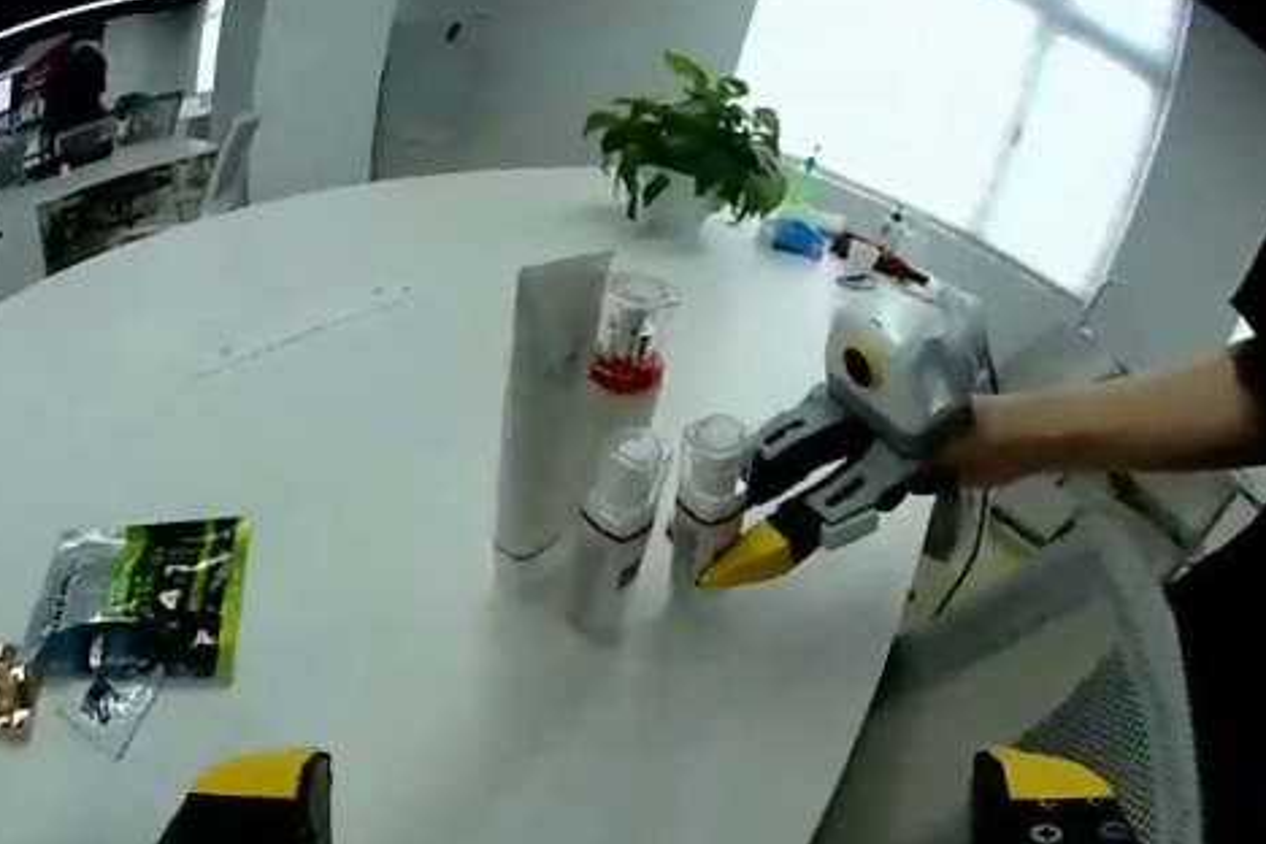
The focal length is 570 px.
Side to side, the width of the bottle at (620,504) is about 3 cm.
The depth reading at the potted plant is 87 cm.
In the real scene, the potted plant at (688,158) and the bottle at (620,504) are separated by 88 cm, point to point.
